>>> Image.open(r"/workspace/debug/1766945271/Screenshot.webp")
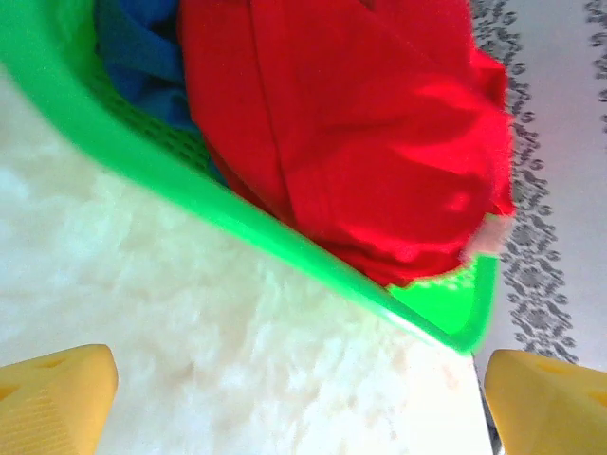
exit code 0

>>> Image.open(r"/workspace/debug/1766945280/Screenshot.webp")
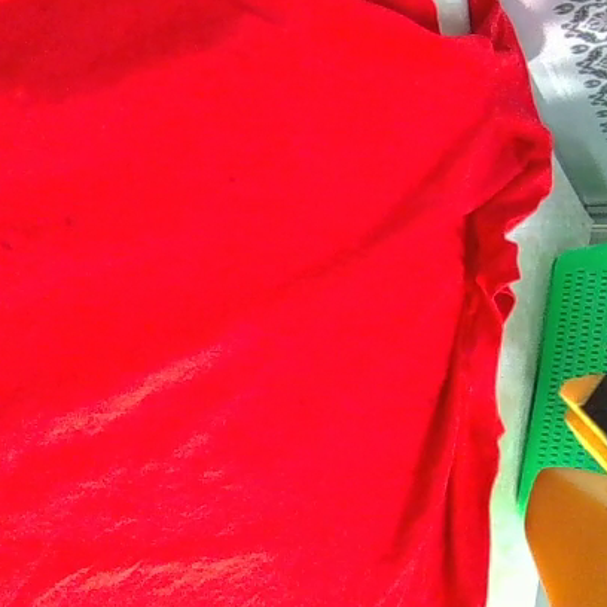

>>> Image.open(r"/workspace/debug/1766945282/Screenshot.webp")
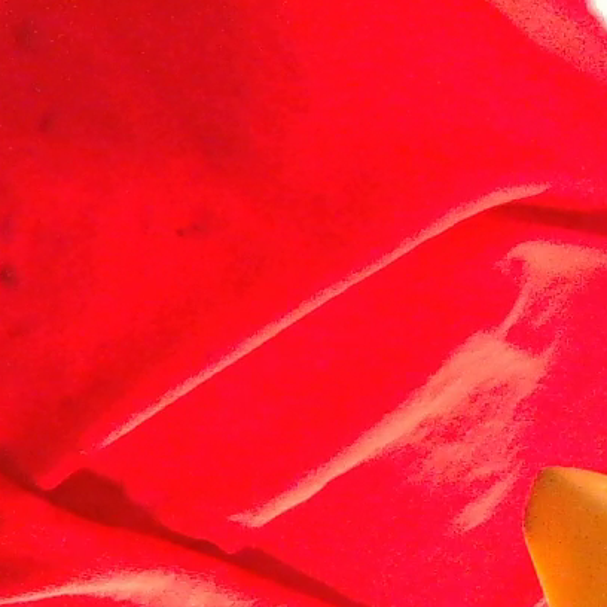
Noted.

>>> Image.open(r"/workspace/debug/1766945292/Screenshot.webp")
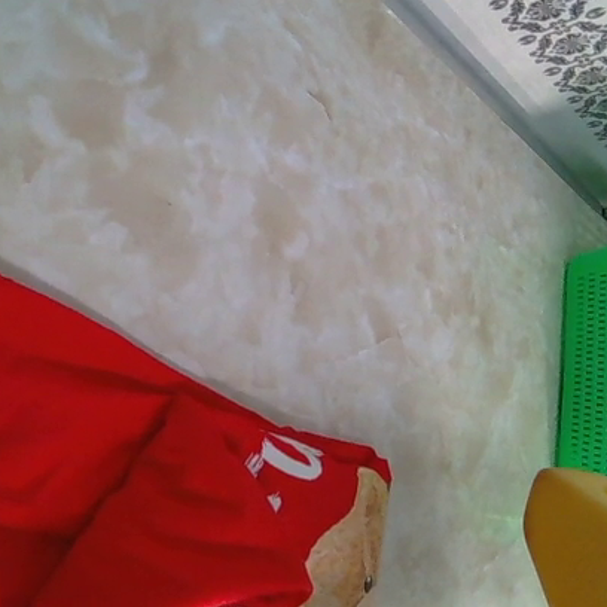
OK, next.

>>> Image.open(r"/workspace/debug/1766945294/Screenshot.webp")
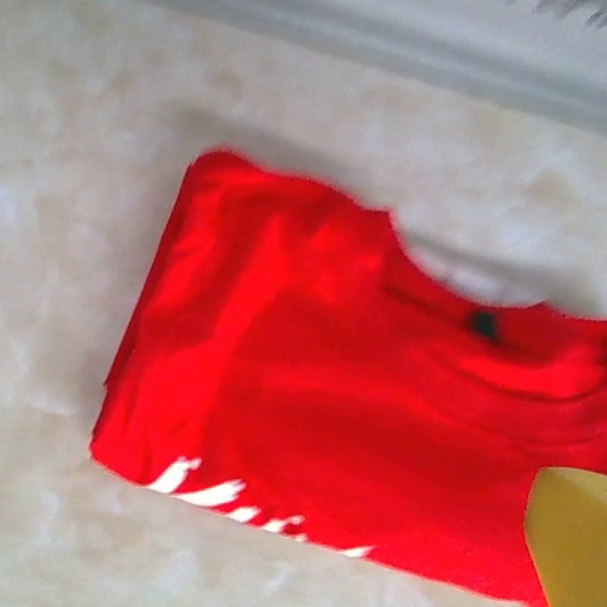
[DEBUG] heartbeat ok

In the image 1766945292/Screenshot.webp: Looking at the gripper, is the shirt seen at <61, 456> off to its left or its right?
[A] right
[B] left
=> [B]
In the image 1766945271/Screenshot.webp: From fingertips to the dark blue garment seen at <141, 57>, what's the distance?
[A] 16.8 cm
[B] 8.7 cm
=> [A]
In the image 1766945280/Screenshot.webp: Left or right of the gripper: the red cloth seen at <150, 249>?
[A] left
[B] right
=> [A]
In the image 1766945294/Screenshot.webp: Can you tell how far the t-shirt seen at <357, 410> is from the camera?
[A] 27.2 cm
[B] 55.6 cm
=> [A]
